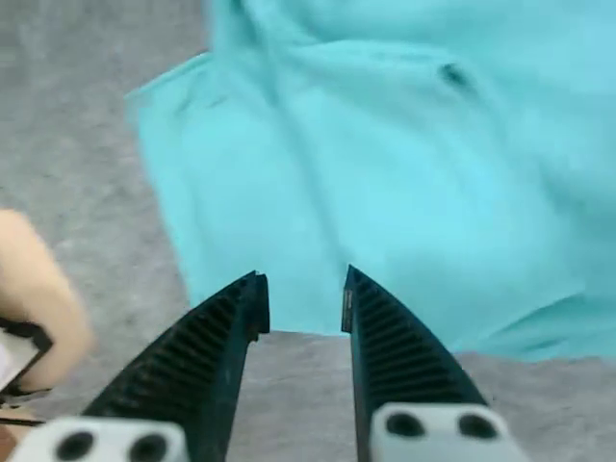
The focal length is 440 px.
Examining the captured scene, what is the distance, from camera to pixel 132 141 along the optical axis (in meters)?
0.17

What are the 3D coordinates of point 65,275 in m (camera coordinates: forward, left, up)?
(0.209, 0.113, -0.024)

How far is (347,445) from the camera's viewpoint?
0.798 feet

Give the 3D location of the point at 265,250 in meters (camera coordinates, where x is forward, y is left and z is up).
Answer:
(0.183, 0.016, -0.010)

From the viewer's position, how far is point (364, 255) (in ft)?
0.58

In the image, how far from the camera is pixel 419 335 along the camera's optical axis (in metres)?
0.10

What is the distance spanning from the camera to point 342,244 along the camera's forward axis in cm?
17.6

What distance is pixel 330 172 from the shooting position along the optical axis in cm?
16.1

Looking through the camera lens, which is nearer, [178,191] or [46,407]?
[178,191]

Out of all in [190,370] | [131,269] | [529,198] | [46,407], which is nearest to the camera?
[190,370]

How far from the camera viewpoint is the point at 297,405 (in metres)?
0.23

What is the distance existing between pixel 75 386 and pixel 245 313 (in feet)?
0.63

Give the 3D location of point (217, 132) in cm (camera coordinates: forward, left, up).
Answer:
(16.0, 3.1, 3.4)

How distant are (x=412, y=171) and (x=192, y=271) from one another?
105mm

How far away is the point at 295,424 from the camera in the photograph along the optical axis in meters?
0.24

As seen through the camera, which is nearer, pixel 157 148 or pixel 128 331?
pixel 157 148

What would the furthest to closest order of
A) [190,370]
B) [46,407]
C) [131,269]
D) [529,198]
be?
[46,407], [131,269], [529,198], [190,370]

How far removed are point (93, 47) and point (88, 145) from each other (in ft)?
0.12

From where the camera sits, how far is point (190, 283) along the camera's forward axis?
0.655 ft

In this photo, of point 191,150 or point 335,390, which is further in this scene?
point 335,390

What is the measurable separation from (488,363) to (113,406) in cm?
16.7

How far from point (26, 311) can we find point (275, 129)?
0.17 m

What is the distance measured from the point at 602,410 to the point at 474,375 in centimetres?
6.1
